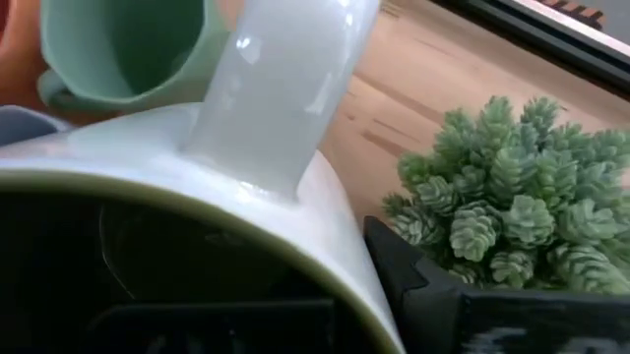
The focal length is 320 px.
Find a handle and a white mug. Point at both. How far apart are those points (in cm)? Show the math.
Handle: pixel (283, 73), depth ≈ 7.6 cm
White mug: pixel (218, 160), depth ≈ 7.7 cm
Gap across the image ≈ 2.6 cm
Depth gap = 7.7 - 7.6 = 0.1 cm
Total distance = √(gap across the image² + depth gap²) = √(2.6² + 0.1²) = 2.6 cm
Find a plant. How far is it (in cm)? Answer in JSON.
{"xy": [513, 211], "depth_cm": 14.0}
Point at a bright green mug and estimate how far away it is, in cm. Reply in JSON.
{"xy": [132, 50], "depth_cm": 21.8}
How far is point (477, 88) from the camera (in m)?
0.278
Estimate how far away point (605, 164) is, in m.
0.146
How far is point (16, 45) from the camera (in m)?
0.163
